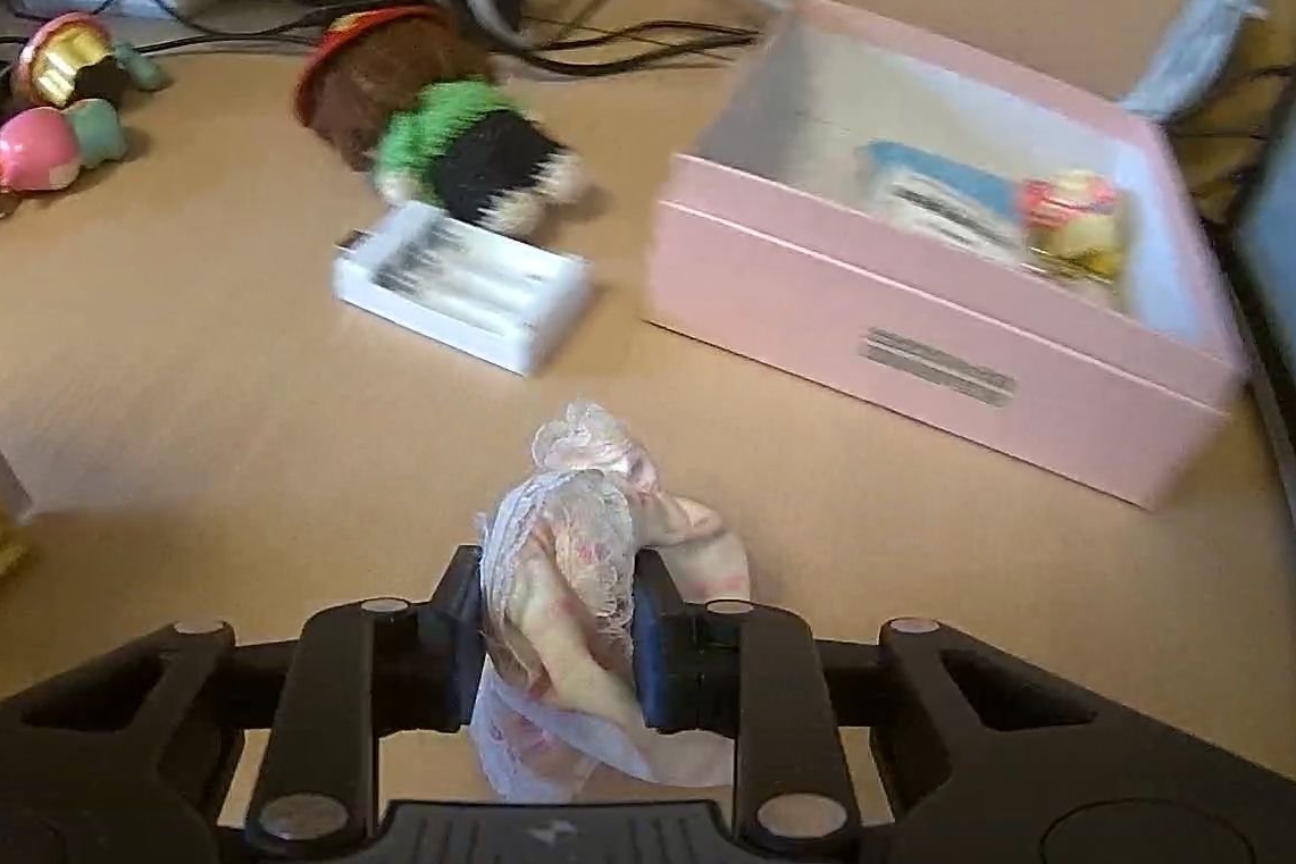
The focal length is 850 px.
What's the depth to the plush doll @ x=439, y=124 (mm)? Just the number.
306

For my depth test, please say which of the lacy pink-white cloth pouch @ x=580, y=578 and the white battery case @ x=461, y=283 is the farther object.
white battery case

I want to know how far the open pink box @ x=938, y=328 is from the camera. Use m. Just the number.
0.240

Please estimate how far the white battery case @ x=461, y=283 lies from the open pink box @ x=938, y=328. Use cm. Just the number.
15.4

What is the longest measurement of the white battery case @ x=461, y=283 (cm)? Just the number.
7.9

